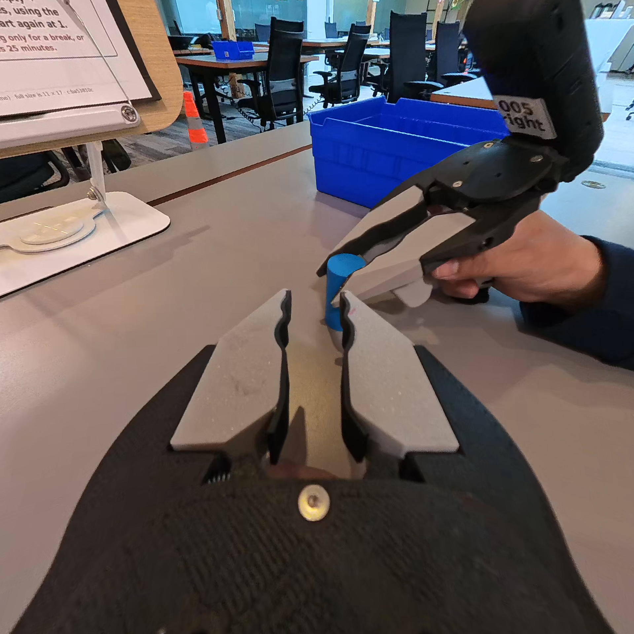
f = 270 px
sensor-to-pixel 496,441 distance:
2.5 in
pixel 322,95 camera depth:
133.0 in
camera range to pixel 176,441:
2.5 in
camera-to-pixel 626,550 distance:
5.4 in
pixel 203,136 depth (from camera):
62.8 in
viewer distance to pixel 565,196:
17.2 in
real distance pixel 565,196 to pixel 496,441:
22.4 in
